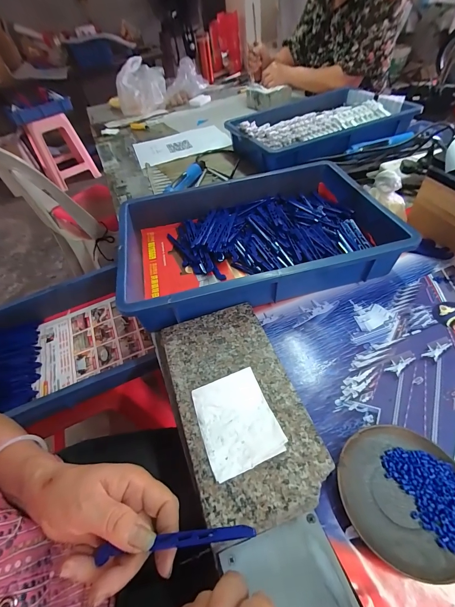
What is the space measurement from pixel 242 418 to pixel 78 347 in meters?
0.478

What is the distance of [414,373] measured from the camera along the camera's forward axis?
339mm

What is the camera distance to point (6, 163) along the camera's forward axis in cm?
78.3

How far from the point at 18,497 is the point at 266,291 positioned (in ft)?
1.118

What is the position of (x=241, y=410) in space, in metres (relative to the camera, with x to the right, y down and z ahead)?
(0.015, 0.118, 0.302)

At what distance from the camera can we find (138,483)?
0.231 metres

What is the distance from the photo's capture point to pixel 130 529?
20.2 centimetres

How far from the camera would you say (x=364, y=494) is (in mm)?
258

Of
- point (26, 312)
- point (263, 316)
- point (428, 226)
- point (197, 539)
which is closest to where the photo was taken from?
point (197, 539)

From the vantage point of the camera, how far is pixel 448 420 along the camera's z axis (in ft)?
0.989

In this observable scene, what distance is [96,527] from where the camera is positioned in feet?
0.661

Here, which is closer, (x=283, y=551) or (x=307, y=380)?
(x=283, y=551)

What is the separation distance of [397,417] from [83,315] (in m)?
0.658

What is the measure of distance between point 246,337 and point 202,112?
1106 millimetres

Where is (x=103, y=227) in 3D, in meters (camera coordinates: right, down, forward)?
(-0.466, -0.284, 1.024)

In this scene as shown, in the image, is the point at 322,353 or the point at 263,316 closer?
the point at 322,353

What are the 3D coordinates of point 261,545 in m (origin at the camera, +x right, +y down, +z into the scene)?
(0.030, 0.215, 0.243)

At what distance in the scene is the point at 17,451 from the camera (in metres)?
0.280

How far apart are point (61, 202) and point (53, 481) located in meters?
0.894

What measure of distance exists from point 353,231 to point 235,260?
0.214m

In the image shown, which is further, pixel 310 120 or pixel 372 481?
pixel 310 120

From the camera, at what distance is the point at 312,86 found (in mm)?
1041

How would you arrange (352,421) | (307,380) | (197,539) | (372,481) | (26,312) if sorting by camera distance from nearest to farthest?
1. (197,539)
2. (372,481)
3. (352,421)
4. (307,380)
5. (26,312)
